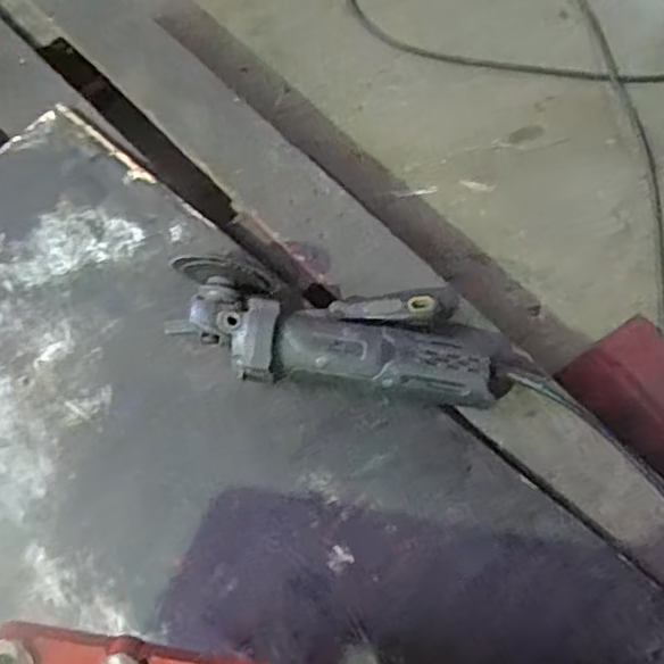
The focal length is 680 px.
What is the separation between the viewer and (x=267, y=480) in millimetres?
583

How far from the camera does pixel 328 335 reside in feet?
1.88

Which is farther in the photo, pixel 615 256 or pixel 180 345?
pixel 615 256

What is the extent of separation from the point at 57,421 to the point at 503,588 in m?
0.41

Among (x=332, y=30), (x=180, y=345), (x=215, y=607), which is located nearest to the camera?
(x=215, y=607)

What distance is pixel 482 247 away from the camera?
2.721 ft

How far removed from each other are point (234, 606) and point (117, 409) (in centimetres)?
19.7

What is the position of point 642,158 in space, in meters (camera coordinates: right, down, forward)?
(0.383, -0.213, 0.833)

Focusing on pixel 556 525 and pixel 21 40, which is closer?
pixel 556 525

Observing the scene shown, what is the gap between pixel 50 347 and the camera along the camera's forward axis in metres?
0.62

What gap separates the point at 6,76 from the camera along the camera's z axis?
2.416ft

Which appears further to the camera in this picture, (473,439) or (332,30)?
(332,30)

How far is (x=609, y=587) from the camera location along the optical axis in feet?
1.81

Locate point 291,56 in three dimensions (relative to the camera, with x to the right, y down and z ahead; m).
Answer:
(-0.056, -0.383, 0.939)

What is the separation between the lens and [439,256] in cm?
81.9

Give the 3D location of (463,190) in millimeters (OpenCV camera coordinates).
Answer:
(165, -178, 850)

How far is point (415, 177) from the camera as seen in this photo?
87.0cm

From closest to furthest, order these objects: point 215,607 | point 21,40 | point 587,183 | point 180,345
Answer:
1. point 215,607
2. point 180,345
3. point 21,40
4. point 587,183

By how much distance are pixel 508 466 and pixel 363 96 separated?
1.750 feet

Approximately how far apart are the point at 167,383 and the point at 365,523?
8.44 inches

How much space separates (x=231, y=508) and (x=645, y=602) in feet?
1.14

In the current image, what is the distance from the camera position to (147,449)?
591 millimetres

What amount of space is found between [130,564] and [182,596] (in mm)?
51
